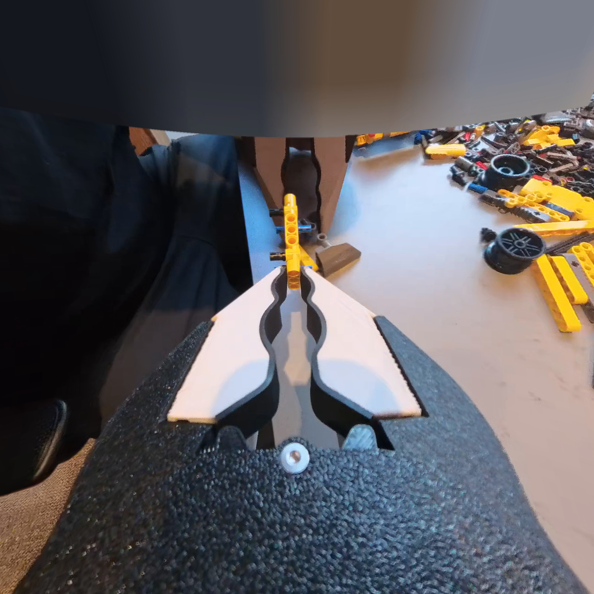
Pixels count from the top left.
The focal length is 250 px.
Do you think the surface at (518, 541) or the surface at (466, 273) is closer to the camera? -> the surface at (518, 541)
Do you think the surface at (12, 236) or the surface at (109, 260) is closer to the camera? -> the surface at (12, 236)
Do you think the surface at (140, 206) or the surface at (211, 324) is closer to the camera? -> the surface at (211, 324)
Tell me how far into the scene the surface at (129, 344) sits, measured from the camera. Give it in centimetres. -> 27.7 cm
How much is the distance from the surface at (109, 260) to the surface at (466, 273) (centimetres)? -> 33.9 cm
